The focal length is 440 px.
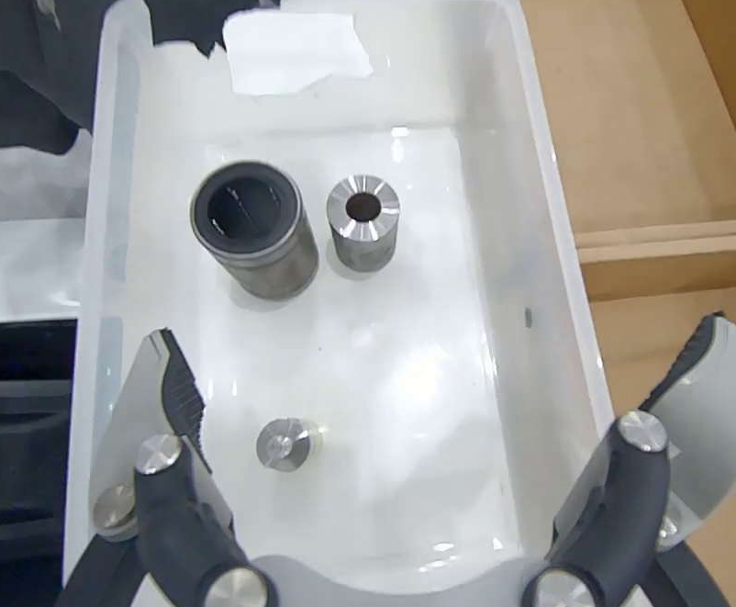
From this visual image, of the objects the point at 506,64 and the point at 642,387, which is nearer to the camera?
the point at 506,64

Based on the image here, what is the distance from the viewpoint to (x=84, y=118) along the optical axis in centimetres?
50.3

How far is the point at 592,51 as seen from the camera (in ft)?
1.017

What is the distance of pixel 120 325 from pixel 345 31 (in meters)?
0.178

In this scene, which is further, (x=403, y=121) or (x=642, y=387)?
(x=403, y=121)

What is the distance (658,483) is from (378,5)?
0.768 feet

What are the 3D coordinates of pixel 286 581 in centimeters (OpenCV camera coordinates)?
(-1.2, 3.9, 6.2)

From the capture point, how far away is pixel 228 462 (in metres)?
0.251

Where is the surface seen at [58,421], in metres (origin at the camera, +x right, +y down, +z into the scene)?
(-0.380, 0.144, 0.566)

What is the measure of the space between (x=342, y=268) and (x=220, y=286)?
0.242ft

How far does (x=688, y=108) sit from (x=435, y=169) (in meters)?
0.205

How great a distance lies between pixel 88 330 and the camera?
173 mm

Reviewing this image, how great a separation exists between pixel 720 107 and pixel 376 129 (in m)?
0.266

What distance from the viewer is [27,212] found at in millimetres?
906

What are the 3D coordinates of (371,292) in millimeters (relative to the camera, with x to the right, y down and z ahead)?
(0, -7, 273)

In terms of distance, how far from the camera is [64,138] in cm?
56.8

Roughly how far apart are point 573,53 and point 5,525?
75.4 cm

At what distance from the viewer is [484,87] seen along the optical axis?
248mm

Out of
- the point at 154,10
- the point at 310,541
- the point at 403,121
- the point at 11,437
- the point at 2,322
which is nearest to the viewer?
the point at 154,10

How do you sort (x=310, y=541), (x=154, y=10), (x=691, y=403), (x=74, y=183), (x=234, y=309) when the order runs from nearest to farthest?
(x=691, y=403)
(x=154, y=10)
(x=310, y=541)
(x=234, y=309)
(x=74, y=183)

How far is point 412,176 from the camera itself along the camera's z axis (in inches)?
11.49

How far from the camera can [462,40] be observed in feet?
0.765
